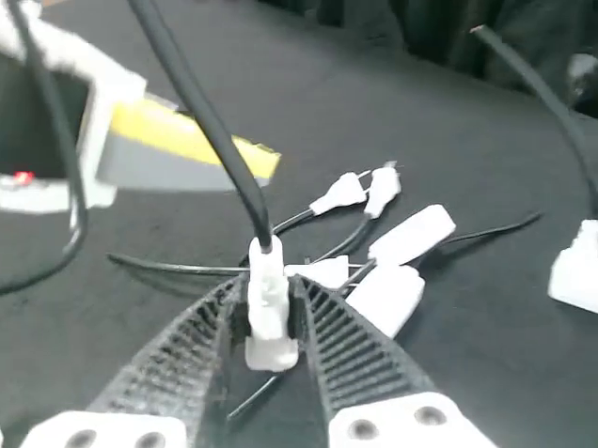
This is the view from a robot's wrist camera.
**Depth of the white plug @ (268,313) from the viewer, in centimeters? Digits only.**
11.6

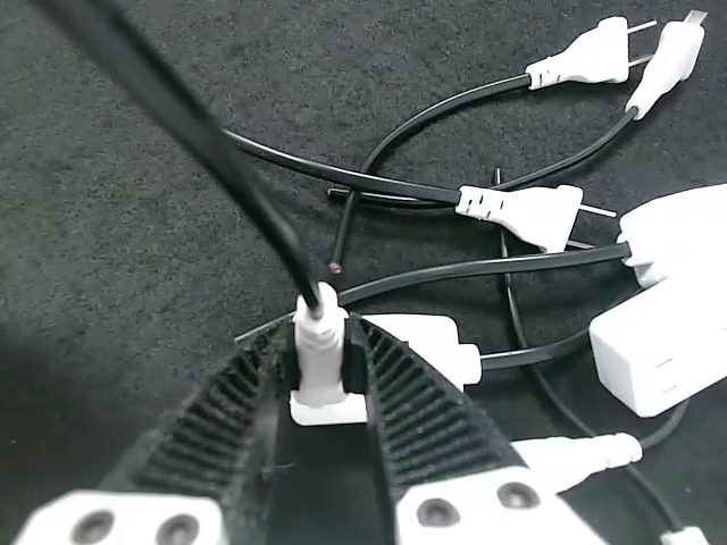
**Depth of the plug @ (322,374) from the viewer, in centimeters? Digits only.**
12.6

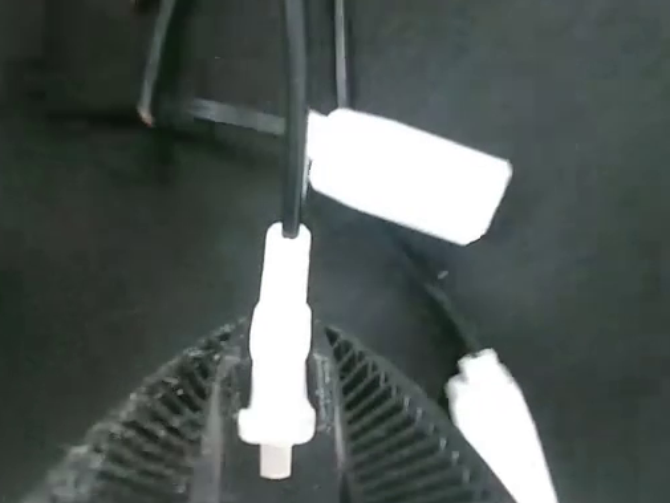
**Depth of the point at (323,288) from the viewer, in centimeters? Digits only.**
19.0

